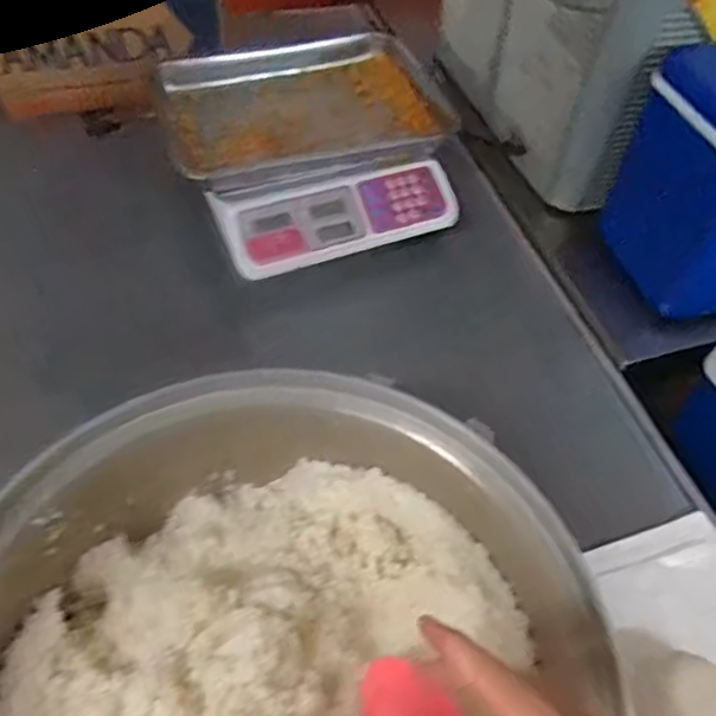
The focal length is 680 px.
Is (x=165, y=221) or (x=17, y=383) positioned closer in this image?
(x=17, y=383)

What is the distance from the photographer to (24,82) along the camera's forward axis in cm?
104.6

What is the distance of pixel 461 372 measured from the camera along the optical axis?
0.937 meters

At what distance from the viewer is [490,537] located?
0.587 m

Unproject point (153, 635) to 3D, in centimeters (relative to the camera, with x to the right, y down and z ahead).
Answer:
(-16.2, 22.0, 54.0)

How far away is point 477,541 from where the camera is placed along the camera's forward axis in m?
0.596

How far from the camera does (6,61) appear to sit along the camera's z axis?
1.026m

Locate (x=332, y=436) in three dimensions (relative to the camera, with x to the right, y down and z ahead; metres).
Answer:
(-0.024, 0.073, 0.632)

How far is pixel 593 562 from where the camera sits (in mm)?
752

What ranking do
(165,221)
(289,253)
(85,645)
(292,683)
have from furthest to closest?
(165,221), (289,253), (85,645), (292,683)

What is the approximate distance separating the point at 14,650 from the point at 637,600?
58.1 centimetres

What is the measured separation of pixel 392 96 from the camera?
3.306 feet

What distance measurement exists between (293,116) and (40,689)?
75.5 cm

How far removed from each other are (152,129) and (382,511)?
0.807 meters

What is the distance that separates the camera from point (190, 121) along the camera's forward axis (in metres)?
0.944

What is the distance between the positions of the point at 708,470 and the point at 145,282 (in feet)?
2.917

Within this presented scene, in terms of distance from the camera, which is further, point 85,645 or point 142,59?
point 142,59

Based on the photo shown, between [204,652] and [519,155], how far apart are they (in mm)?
870

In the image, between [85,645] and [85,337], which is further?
[85,337]

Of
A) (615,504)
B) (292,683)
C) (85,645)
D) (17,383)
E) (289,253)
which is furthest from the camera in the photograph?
(17,383)

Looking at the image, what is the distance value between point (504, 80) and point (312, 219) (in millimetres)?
402

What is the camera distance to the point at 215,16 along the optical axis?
106.4 cm

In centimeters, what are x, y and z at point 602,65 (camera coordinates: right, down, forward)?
(31.2, -37.2, 86.9)
